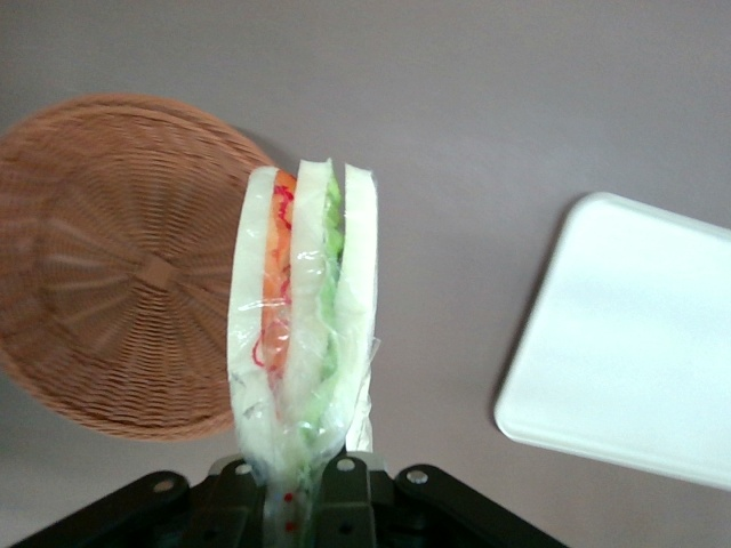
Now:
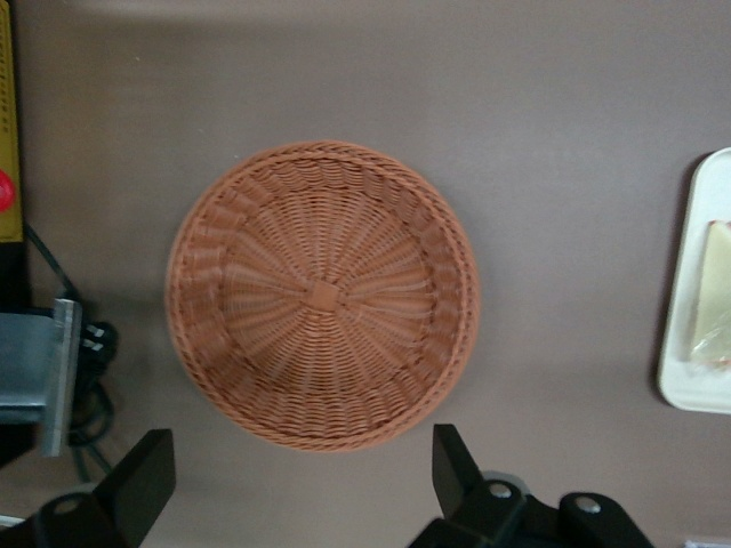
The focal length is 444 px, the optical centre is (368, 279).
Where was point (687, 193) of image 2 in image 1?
[559, 230]
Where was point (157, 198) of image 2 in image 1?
out of view
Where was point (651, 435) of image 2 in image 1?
[479, 456]
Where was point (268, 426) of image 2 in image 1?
[74, 405]
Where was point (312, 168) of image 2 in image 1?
[151, 127]
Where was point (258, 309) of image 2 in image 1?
[82, 275]
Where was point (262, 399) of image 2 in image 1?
[74, 373]
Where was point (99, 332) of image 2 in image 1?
out of view
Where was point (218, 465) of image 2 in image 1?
[25, 432]
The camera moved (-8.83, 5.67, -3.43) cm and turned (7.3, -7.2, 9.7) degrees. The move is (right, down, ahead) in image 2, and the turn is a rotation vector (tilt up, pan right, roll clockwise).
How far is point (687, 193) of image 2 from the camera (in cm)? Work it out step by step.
Match in image 1: (559, 230)
Lens distortion: small
Corrected for the turn = (559, 230) rotated by (-7.3, 7.2, -9.7) degrees = (619, 247)
Disparity in x = 619 − 687 = -68 px
Pixels from centre = 619 − 368 = 251 px
Depth = (focal length × move right − pixels from centre × move ahead) / disparity = (444 × (-8.83) − 251 × (-3.43)) / (-68) = (-3920.52 − (-860.93)) / (-68) = -3059.59 / (-68) = 45.0 cm
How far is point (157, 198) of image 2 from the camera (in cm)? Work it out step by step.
Match in image 1: out of view, so can't triangulate
Depth by eye ≈ 46.4 cm
